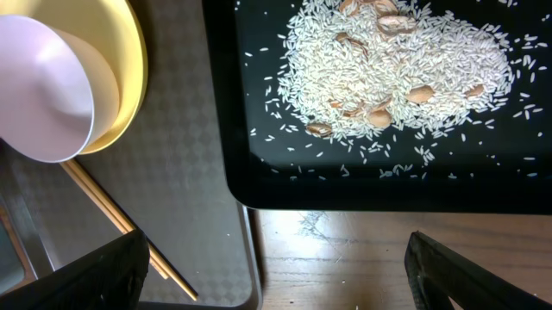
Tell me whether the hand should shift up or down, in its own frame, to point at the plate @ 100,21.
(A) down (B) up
(B) up
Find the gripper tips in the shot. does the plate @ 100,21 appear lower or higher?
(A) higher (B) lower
(A) higher
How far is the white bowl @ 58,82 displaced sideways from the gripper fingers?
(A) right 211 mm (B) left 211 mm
(B) left 211 mm
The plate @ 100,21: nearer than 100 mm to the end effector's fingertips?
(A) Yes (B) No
(B) No
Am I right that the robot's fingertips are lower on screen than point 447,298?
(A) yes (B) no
(B) no
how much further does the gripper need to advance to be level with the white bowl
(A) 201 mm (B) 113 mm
(A) 201 mm
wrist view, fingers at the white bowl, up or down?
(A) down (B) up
(B) up
